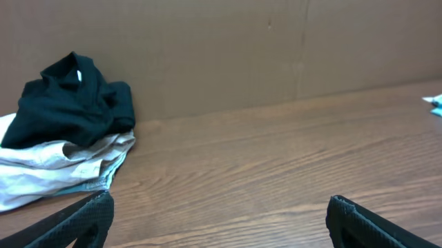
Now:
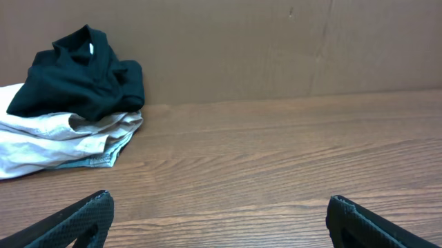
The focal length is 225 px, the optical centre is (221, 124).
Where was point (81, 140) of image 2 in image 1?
[76, 166]
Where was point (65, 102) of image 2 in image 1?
[57, 131]
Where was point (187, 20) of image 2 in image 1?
[171, 38]
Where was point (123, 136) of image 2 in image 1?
[117, 157]
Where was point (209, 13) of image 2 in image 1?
[191, 30]
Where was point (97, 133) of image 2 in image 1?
[91, 158]
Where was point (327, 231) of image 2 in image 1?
[315, 235]
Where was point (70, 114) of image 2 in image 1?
[64, 143]
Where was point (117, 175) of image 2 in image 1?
[114, 197]
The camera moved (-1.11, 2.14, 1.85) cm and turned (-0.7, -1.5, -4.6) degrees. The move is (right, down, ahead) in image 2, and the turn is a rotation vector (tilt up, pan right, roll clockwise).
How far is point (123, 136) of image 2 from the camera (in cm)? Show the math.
In image 1: (117, 157)
Lens distortion: small
Corrected for the turn = (117, 157) rotated by (0.7, 1.5, 4.6) degrees = (122, 146)
Disparity in y = 146 - 136 = 10 px
Pixels from centre = 146 - 124 = 22 px
Depth = (focal length × move down - pixels from centre × move ahead) / disparity = (225 × 2.14 - 22 × 1.85) / 10 = (481.5 - 40.7) / 10 = 440.8 / 10 = 44.1 cm
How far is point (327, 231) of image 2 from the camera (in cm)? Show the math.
In image 1: (315, 235)
Lens distortion: small
Corrected for the turn = (315, 235) rotated by (0.7, 1.5, 4.6) degrees = (312, 240)
Disparity in x = 312 - 327 = -15 px
Pixels from centre = 312 - 221 = 91 px
Depth = (focal length × move right - pixels from centre × move ahead) / disparity = (225 × (-1.11) - 91 × 1.85) / (-15) = (-249.75 - 168.35) / (-15) = -418.1 / (-15) = 27.9 cm
